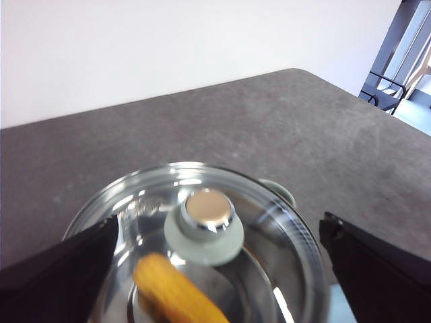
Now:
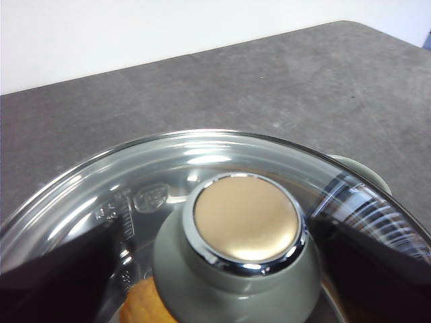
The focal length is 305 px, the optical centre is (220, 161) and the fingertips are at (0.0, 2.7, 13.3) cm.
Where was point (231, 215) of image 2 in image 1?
[202, 208]
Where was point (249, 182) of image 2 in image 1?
[211, 194]
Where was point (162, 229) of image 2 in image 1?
[167, 218]
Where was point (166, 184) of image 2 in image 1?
[160, 198]
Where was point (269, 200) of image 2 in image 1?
[219, 201]
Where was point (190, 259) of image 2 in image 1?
[184, 228]
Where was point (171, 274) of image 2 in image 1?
[174, 237]
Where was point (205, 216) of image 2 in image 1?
[191, 208]
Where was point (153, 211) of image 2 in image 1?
[150, 216]
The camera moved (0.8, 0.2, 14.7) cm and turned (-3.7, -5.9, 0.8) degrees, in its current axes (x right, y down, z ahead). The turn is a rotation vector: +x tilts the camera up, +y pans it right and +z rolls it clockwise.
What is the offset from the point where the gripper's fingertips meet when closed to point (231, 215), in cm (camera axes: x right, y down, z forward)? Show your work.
Same point in image 1: (202, 208)
Lens distortion: small
With the camera's turn undone = (202, 208) rotated by (3.7, 5.9, -0.8) degrees = (234, 188)
Shift in y = 188 - 215 = -27 px
Pixels from centre = 188 - 161 = 27 px
Depth = (focal length × move down - pixels from centre × move ahead) / shift = (305 × 0.2 - 27 × 14.7) / (-27) = (61 - 396.9) / (-27) = -335.9 / (-27) = 12.4 cm
Right of the camera = (x - centre x) × depth / focal length = (231 - 220) × 12.4 / 305 = 0.4 cm
Down from the camera = (y - centre y) × depth / focal length = (215 - 161) × 12.4 / 305 = 2.2 cm
Offset = (right, down, depth) - fingertips = (0.4, 2.2, 12.4) - (0.0, 2.7, 13.3) = (0.4, -0.5, -0.9) cm
Between the fingers? yes
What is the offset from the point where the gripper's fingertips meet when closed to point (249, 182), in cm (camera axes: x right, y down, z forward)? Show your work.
Same point in image 1: (211, 194)
Lens distortion: small
With the camera's turn undone = (211, 194) rotated by (3.7, 5.9, -0.8) degrees = (243, 174)
Shift in y = 174 - 182 = -8 px, too small to triangulate
Estimated depth ≈ 12.8 cm
Right of the camera = (x - centre x) × depth / focal length = (249 - 220) × 12.8 / 305 = 1.2 cm
Down from the camera = (y - centre y) × depth / focal length = (182 - 161) × 12.8 / 305 = 0.9 cm
Offset = (right, down, depth) - fingertips = (1.2, 0.9, 12.8) - (0.0, 2.7, 13.3) = (1.2, -1.8, -0.5) cm
Between the fingers? no
